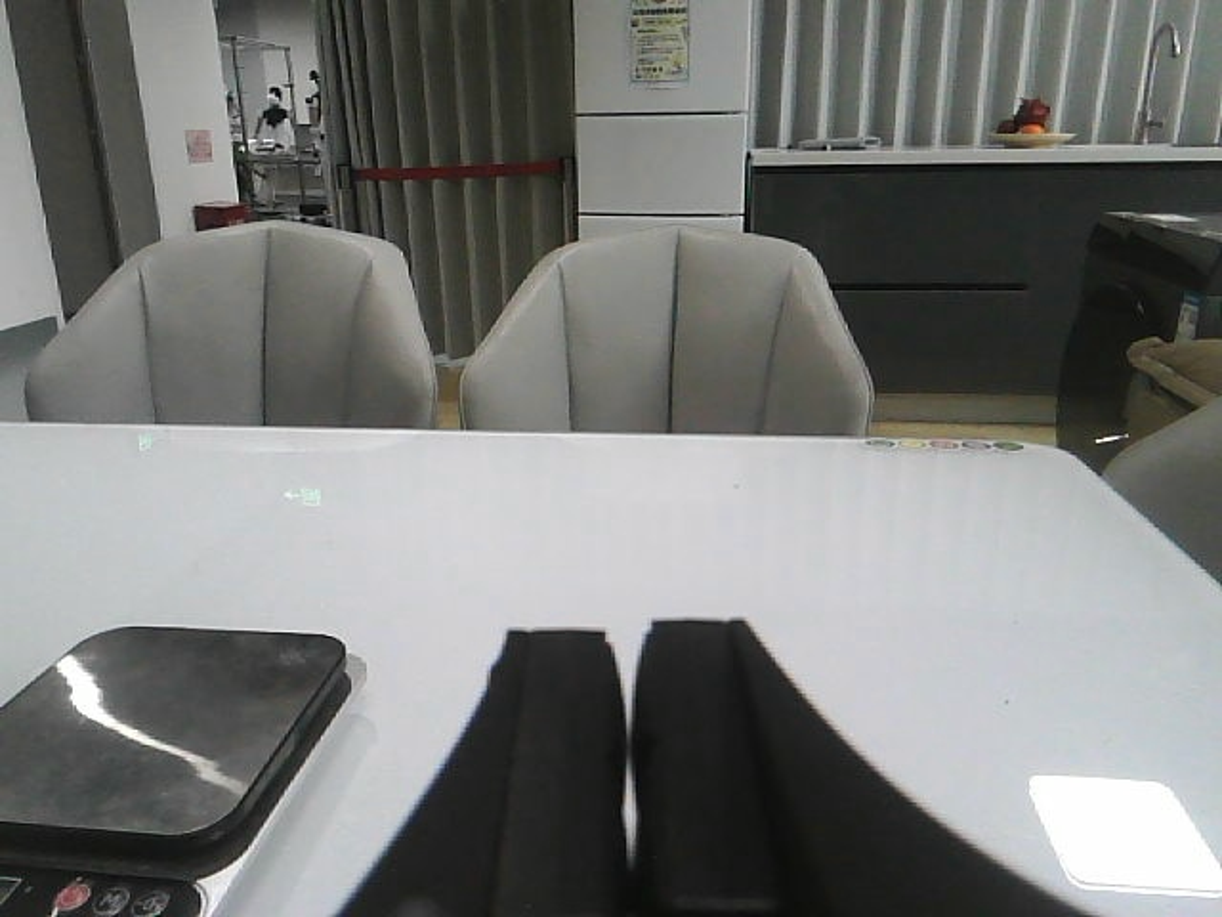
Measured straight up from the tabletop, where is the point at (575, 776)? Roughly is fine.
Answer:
approximately 22 centimeters
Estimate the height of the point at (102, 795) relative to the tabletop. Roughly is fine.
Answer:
approximately 4 centimeters
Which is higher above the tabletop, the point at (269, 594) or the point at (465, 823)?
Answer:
the point at (465, 823)
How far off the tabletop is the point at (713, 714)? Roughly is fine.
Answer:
approximately 22 centimeters
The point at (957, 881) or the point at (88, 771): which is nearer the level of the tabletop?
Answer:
the point at (88, 771)
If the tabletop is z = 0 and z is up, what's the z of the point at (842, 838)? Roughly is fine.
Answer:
approximately 22 centimeters
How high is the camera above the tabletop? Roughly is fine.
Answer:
approximately 28 centimeters
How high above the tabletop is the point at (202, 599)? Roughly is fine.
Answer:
approximately 0 centimeters
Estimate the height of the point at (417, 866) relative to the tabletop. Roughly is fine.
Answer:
approximately 22 centimeters
